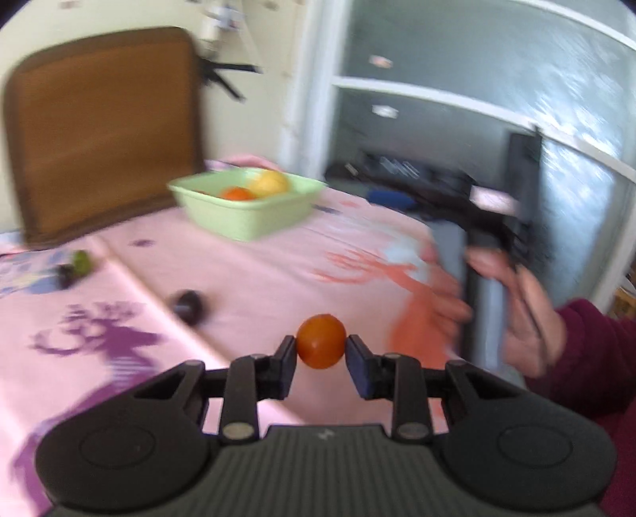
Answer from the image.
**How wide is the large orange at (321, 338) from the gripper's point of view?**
Approximately 2.5 cm

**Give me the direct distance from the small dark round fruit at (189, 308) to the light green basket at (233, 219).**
Approximately 14.5 cm

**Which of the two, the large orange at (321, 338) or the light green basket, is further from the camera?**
The light green basket

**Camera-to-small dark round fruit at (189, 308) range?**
Approximately 19.8 cm

